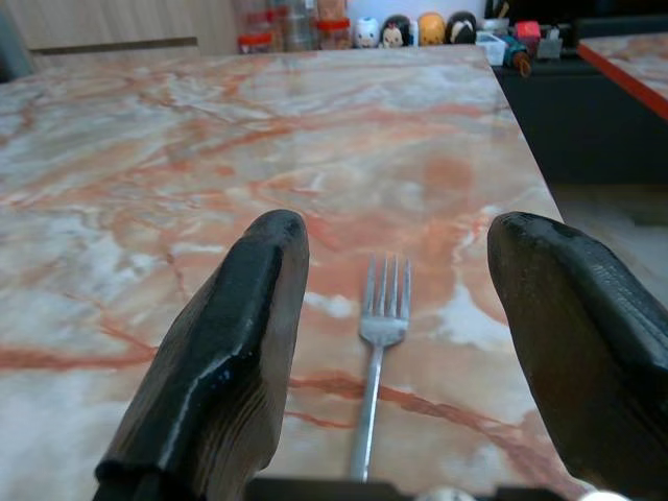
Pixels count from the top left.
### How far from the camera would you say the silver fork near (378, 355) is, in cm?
19.5

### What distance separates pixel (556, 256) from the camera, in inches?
2.8

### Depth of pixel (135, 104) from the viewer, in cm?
59.1

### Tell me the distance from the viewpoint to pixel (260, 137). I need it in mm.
445

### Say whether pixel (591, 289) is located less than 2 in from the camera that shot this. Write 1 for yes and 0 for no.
0

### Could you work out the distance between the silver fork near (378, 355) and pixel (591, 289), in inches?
5.5

